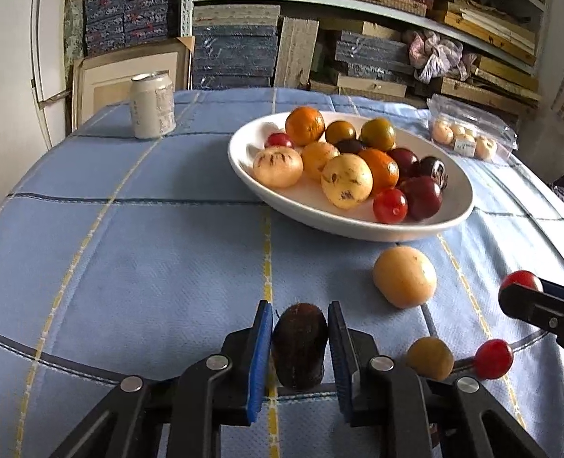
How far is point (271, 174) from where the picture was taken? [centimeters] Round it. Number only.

24

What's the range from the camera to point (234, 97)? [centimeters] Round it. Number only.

51

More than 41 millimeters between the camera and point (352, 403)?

yes

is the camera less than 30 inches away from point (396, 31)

no

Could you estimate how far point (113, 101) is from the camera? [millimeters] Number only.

1076

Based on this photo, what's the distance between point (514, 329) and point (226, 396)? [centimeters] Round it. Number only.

22

